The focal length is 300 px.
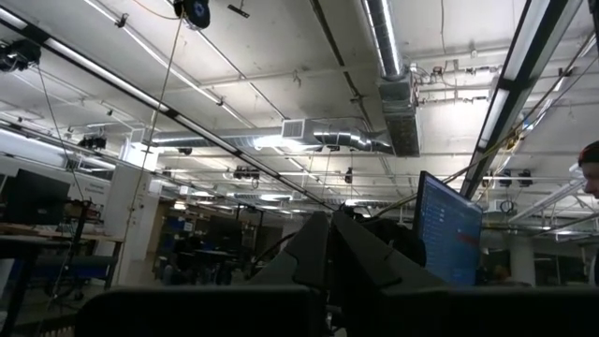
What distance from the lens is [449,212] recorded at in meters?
1.124

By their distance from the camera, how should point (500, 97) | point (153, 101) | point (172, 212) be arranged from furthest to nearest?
point (172, 212), point (153, 101), point (500, 97)

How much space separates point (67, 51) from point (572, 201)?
6971mm

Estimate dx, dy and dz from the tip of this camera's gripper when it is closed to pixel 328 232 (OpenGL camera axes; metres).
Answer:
(-0.002, 0.001, 0.022)

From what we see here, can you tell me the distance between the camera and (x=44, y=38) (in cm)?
270.9

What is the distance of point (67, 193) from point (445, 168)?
4.869 meters

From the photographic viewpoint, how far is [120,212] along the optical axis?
15.787 feet

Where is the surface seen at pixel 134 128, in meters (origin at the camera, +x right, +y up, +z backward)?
(-2.765, 0.701, -4.968)

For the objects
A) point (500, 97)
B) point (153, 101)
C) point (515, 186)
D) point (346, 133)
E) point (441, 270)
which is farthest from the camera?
point (515, 186)

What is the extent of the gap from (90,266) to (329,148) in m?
3.353

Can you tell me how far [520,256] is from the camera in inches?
186.97

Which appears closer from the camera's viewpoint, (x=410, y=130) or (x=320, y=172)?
(x=410, y=130)

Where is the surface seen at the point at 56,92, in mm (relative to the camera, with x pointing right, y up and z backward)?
(-3390, 1092, -4144)

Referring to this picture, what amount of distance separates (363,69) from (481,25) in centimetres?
111.1

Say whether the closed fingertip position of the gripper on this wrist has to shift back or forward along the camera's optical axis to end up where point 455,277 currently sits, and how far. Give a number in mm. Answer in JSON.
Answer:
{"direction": "forward", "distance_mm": 1004}

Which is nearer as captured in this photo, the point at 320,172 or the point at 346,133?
the point at 346,133

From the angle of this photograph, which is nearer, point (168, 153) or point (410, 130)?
point (410, 130)

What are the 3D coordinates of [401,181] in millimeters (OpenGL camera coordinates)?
(1784, -177, -5477)

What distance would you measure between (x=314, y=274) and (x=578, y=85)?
3.786m

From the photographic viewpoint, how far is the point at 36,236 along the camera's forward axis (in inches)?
105.77

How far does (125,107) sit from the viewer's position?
4.377m

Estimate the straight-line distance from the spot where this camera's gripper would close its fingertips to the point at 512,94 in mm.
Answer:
2268

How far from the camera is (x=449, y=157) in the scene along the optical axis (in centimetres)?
445.8

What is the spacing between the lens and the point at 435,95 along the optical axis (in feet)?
10.584

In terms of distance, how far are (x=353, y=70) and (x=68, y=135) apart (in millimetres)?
4996

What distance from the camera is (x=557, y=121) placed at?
3275mm

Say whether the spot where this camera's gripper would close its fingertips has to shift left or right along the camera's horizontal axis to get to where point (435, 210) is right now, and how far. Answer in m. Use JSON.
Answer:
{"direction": "right", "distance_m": 0.448}
